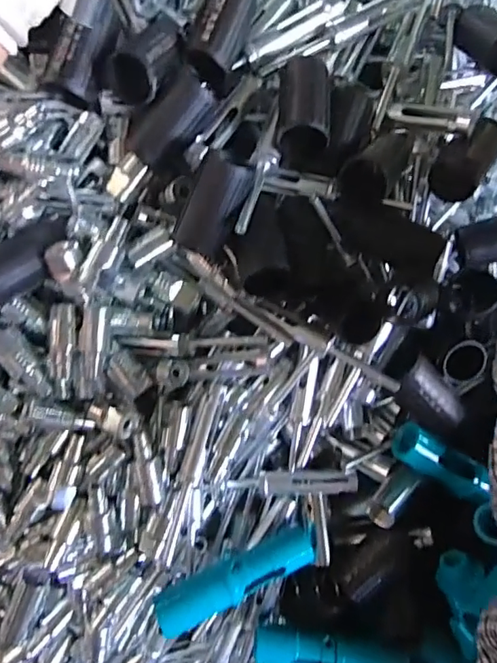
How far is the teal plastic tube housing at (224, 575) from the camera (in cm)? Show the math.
Edges: (156, 620), (313, 538)
Physical size ~ 13.2 cm
Apparent size = sqrt((313 - 156)**2 + (620 - 538)**2) = 177 px
Focal length ~ 510 px
Distance = focal length * physical size / apparent size = 510 * 13.2 / 177 = 38.0 cm
